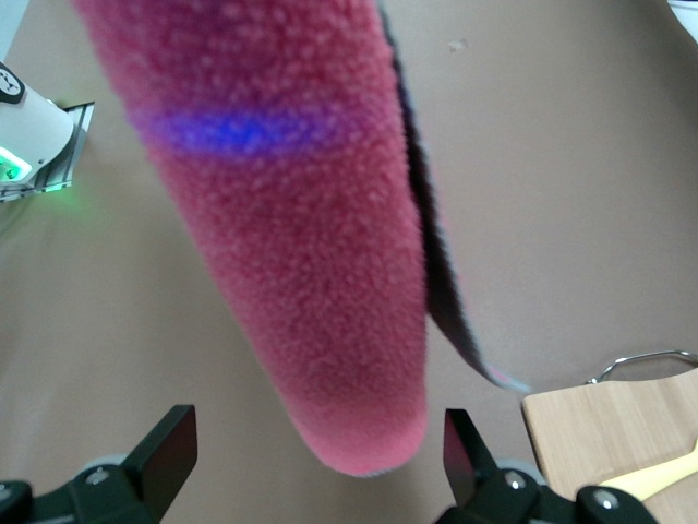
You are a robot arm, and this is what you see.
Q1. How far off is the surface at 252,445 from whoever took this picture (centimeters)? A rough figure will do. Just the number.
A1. 43

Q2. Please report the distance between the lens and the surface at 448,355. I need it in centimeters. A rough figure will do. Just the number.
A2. 43

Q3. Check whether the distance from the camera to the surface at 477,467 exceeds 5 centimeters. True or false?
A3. True

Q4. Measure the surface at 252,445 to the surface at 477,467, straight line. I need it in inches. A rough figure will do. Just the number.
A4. 14

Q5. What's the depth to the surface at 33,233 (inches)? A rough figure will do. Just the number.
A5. 25

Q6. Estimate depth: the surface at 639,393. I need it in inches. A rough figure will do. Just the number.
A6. 15

